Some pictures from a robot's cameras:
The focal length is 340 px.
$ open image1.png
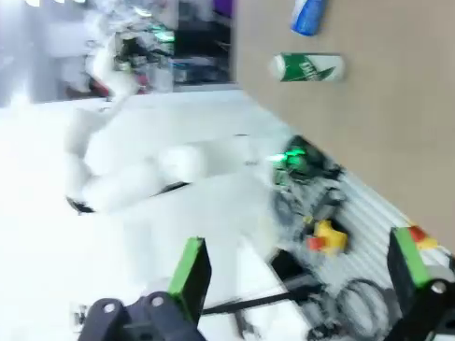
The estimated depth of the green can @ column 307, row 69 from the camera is 578 mm.
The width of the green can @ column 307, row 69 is 51 mm.
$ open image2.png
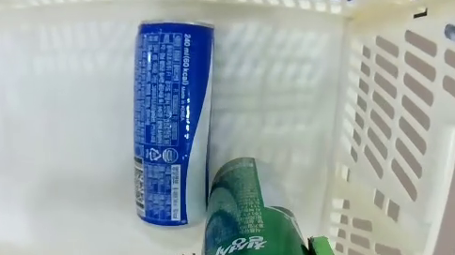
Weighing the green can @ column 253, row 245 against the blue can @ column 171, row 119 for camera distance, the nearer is the green can.
